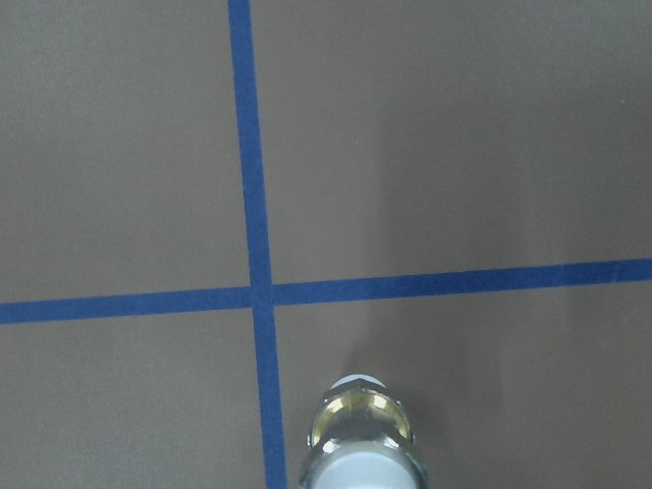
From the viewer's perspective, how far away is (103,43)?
8.59 inches

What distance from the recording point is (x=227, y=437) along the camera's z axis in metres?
0.225

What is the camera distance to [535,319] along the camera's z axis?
216 mm

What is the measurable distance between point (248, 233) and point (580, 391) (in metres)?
0.169

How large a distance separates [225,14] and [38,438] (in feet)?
0.724

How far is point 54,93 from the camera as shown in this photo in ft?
0.723

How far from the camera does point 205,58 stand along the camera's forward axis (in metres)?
0.217

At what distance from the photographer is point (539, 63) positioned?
0.211 metres

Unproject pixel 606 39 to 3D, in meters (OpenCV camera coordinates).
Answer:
(0.125, -0.092, 0.209)

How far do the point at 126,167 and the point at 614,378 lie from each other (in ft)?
0.805

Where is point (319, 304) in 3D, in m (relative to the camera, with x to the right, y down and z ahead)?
(-0.003, 0.027, 0.220)

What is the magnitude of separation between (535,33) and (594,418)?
0.177 metres

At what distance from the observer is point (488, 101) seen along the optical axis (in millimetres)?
212

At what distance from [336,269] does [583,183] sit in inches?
4.62

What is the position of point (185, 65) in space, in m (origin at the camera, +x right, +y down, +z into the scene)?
(-0.064, -0.083, 0.217)

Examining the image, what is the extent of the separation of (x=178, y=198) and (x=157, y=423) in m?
0.108

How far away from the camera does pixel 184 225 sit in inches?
8.69

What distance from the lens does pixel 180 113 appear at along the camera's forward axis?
21.8 centimetres
